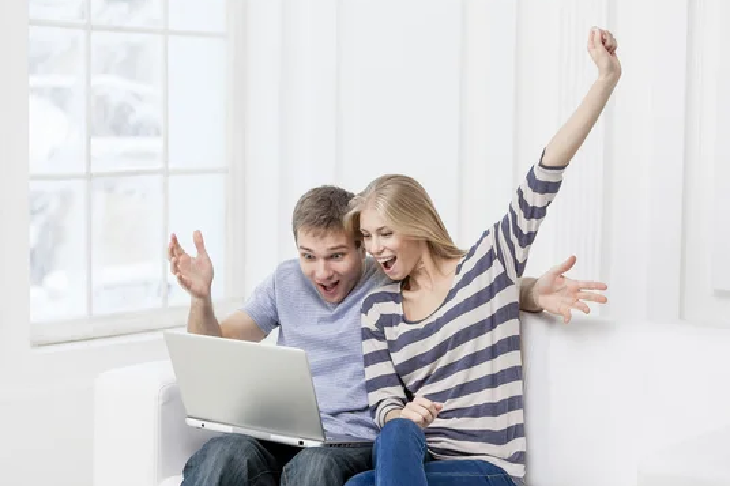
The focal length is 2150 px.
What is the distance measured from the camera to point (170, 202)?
695 centimetres

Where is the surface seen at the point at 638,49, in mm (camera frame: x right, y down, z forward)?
(712, -504, 5602)

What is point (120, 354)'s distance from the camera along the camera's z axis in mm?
6354

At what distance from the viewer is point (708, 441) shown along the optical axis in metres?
3.60

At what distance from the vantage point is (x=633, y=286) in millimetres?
5683

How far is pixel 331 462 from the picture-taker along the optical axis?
4.10 metres

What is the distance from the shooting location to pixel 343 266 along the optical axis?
4685 millimetres

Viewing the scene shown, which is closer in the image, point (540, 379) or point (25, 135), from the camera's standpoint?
point (540, 379)

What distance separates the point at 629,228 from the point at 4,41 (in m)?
1.75

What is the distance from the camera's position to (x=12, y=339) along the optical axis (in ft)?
19.2

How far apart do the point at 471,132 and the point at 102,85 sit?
1.13 meters

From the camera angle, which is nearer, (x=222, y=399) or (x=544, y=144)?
(x=222, y=399)

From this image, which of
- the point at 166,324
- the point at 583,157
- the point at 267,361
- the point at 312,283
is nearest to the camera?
the point at 267,361

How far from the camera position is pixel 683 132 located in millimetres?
5483

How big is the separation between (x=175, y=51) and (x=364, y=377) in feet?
8.22

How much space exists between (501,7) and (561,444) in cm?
198

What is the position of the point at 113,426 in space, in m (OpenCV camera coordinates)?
(-0.55, 0.40, 4.67)

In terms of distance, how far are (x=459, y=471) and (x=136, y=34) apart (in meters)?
2.91

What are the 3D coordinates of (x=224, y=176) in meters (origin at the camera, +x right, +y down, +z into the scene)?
(-0.47, -0.22, 7.23)

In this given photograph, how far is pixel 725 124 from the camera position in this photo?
5357 millimetres

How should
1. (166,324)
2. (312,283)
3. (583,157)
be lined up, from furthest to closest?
(166,324) > (583,157) > (312,283)

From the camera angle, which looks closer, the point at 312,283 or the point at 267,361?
the point at 267,361

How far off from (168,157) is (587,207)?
165 cm
